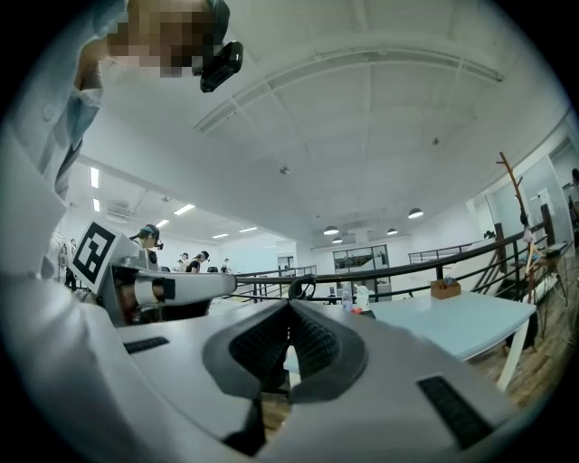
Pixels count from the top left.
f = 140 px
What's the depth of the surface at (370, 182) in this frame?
roughly 4.08 metres
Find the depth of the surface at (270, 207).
roughly 3.88 metres
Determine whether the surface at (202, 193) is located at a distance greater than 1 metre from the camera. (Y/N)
Y
